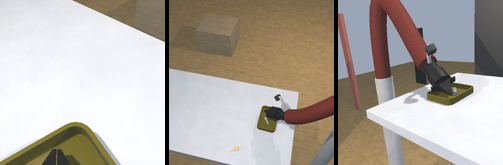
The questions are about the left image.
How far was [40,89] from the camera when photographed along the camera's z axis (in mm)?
208

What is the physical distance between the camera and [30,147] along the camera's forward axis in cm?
13.2

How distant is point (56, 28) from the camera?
1.035ft

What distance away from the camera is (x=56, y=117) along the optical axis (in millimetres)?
174

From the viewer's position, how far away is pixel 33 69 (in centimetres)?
24.1

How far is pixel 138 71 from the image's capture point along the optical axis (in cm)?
20.7
